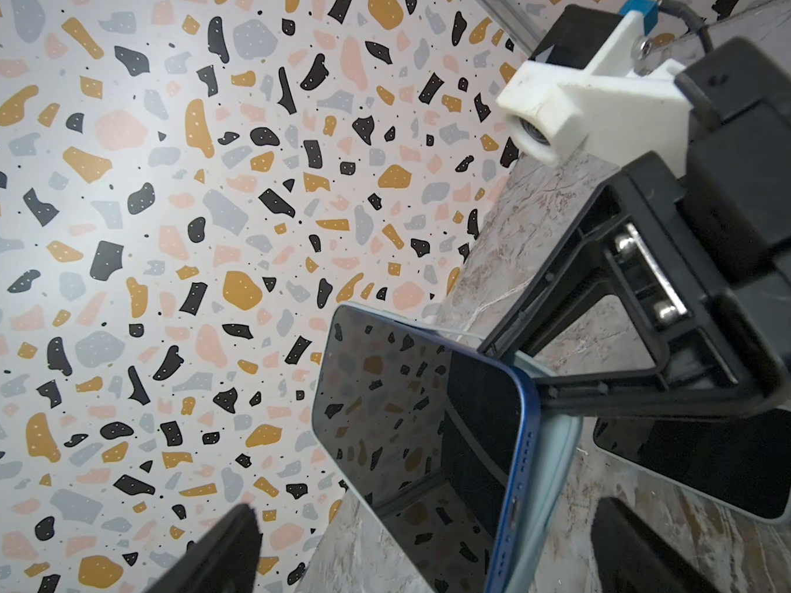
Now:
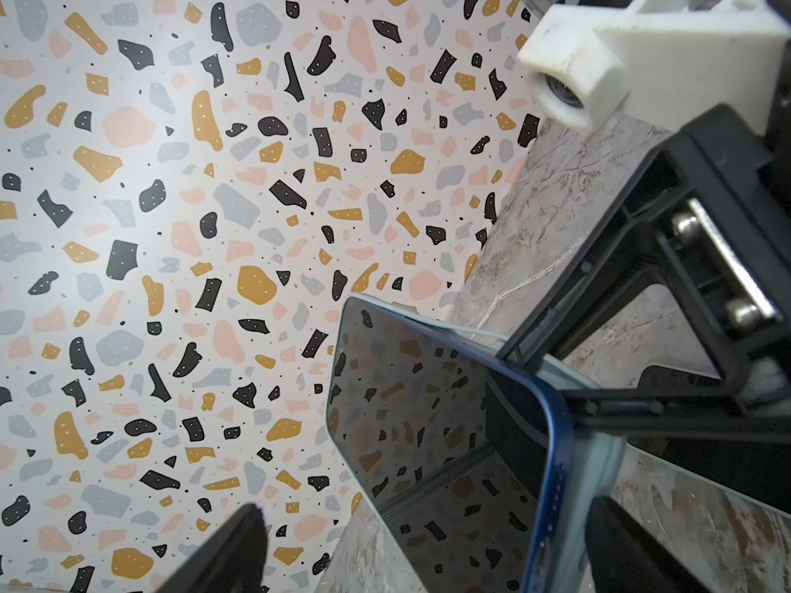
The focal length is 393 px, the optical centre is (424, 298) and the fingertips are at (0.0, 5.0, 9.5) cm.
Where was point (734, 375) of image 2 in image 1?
[660, 353]
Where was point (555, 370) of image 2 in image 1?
[525, 363]
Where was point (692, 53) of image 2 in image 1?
[633, 109]
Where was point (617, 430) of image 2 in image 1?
[574, 410]
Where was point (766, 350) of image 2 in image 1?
[684, 341]
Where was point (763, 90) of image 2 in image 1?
[682, 142]
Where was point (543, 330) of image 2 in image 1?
[514, 330]
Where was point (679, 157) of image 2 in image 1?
[620, 191]
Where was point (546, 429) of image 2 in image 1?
[517, 408]
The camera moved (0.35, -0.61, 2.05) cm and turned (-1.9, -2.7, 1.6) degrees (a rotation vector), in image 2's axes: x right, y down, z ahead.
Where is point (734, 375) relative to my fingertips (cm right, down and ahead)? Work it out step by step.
Match in image 1: (660, 353)
Lens distortion: small
With the camera's turn undone = (660, 353) rotated by (1.9, 2.7, -1.6) degrees = (686, 334)
Parallax in x = 686 - 734 = -48 px
Pixels from centre = 686 - 424 = 262 px
Depth = (focal length * move right - pixels from centre * move ahead) / parallax = (393 * 0.35 - 262 * 2.05) / (-48) = (137.55 - 537.1) / (-48) = -399.55 / (-48) = 8.3 cm
Right of the camera = (x - centre x) * depth / focal length = (734 - 424) * 8.3 / 393 = 6.5 cm
Down from the camera = (y - centre y) * depth / focal length = (375 - 298) * 8.3 / 393 = 1.6 cm
From the fingertips = (right, down, depth) - fingertips = (6.5, 1.6, 8.3) - (0.0, 5.0, 9.5) = (6.5, -3.4, -1.2) cm
If I closed now, would that point be between the fingertips? no
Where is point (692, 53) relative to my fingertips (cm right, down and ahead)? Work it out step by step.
Match in image 1: (633, 109)
Lens distortion: small
With the camera's turn undone = (633, 109) rotated by (1.9, 2.7, -1.6) degrees = (655, 81)
Parallax in x = 655 - 692 = -37 px
Pixels from centre = 655 - 424 = 231 px
Depth = (focal length * move right - pixels from centre * move ahead) / parallax = (393 * 0.35 - 231 * 2.05) / (-37) = (137.55 - 473.55) / (-37) = -336 / (-37) = 9.1 cm
Right of the camera: about 6.2 cm
Down from the camera: about -5.3 cm
From the fingertips = (right, down, depth) - fingertips = (6.2, -5.3, 9.1) - (0.0, 5.0, 9.5) = (6.2, -10.3, -0.4) cm
If I closed now, would that point be between the fingertips? no
